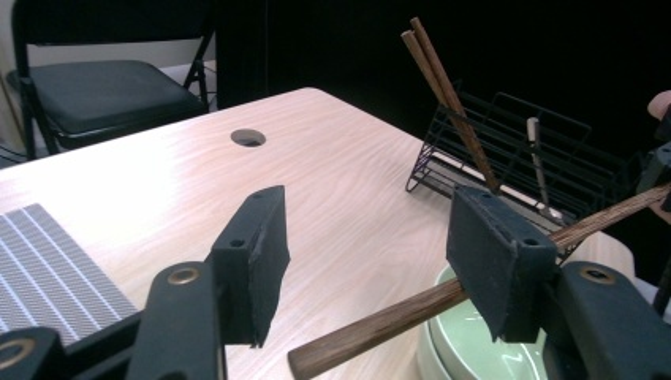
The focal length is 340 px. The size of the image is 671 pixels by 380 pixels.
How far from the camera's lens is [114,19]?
75.7cm

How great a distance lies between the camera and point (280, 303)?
11.62 inches

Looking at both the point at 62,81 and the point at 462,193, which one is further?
the point at 62,81

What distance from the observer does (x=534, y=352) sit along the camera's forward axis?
0.903ft

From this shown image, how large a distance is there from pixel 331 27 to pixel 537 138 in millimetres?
1164

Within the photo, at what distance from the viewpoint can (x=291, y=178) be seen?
0.440 meters

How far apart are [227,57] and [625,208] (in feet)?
5.172

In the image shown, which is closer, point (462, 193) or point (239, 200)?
point (462, 193)

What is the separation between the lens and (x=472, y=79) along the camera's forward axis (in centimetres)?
110.9

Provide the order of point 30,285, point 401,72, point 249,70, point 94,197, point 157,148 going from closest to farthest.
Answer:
point 30,285 → point 94,197 → point 157,148 → point 401,72 → point 249,70

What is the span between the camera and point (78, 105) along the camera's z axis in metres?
0.857

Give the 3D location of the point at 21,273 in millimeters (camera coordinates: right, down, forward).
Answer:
(-245, 65, 265)

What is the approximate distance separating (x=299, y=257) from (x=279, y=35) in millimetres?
1381

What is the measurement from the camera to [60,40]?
0.709m

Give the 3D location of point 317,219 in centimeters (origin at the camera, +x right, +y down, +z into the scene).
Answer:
(-2.1, 3.3, 38.9)

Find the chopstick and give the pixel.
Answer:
(380,325)

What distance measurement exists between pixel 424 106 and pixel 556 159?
0.935 metres

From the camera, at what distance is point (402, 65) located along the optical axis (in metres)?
1.227
